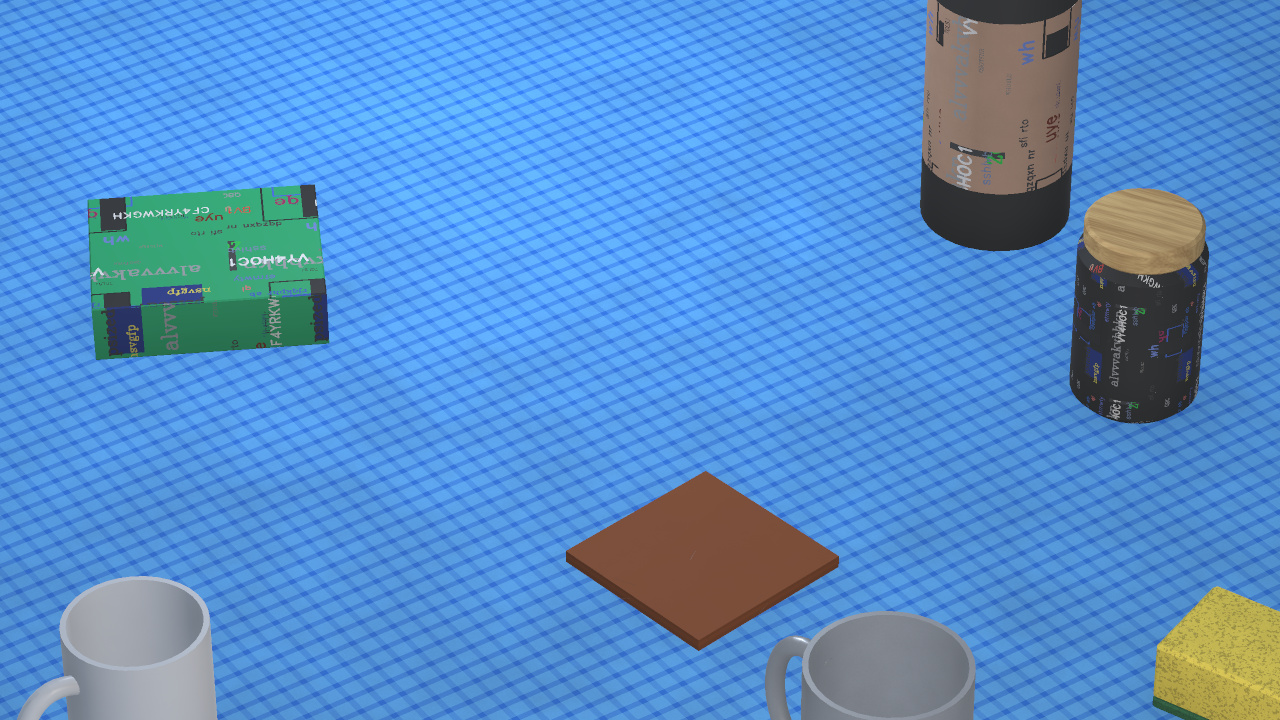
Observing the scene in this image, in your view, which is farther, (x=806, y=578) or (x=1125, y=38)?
(x=1125, y=38)

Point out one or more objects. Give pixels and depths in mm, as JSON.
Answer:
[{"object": "tile", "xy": [702, 560], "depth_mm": 2516}]

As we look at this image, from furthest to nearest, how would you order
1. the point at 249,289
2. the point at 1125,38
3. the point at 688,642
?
the point at 1125,38, the point at 249,289, the point at 688,642

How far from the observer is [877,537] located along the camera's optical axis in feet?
8.344

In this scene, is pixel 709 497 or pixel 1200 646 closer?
pixel 1200 646

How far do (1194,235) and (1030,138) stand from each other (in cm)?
17.8

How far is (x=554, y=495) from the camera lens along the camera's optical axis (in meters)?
2.574

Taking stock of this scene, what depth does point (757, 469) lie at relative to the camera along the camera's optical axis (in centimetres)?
259.2

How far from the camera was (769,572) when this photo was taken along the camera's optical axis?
2.507 metres

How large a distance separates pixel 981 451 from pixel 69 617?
0.551 meters

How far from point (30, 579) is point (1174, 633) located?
60.5 centimetres

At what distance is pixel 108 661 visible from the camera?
7.760ft

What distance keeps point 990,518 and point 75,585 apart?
1.611ft

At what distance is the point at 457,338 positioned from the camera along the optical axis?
269.3cm

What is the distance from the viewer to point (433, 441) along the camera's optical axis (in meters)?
2.614

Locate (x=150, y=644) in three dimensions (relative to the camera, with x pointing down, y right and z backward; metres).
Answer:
(0.142, -0.244, -2.366)

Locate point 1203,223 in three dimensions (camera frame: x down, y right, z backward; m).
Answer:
(-0.074, 0.306, -2.579)

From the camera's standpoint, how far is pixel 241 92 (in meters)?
2.903
